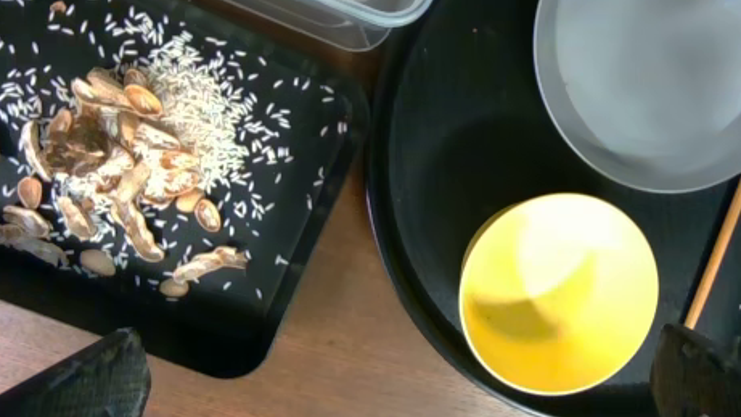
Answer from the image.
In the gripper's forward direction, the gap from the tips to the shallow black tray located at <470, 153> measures 23.5 cm.
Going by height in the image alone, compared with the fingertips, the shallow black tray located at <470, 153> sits higher.
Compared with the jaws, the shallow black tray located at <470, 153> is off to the right.
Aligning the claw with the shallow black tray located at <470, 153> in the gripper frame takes 4.1 cm to the right and 6.6 cm down.
